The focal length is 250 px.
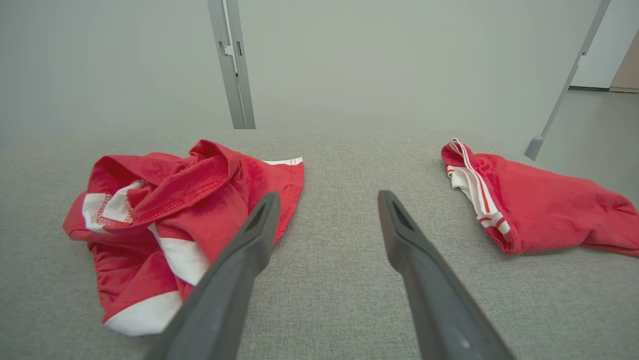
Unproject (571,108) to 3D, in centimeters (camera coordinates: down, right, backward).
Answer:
(-70.6, 248.1, -230.7)

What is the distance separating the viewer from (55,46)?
0.691m

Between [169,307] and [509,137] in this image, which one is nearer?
[169,307]

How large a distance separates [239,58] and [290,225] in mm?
627

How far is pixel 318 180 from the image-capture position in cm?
32.2

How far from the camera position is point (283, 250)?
0.756 feet

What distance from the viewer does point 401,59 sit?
0.689 m

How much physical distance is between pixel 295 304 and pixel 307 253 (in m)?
0.047

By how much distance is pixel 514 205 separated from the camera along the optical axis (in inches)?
10.08

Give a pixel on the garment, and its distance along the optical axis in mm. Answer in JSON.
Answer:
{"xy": [189, 200], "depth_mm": 180}

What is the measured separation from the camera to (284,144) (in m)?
0.414

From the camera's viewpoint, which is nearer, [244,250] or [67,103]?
[244,250]

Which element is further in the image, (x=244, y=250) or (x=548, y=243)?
(x=548, y=243)

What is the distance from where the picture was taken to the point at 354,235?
247 millimetres

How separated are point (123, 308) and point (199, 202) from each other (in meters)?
0.079

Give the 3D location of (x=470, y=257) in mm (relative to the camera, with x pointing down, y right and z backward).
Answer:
(72, 141, -228)

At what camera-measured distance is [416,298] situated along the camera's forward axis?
7.0cm

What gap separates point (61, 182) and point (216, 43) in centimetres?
53.1
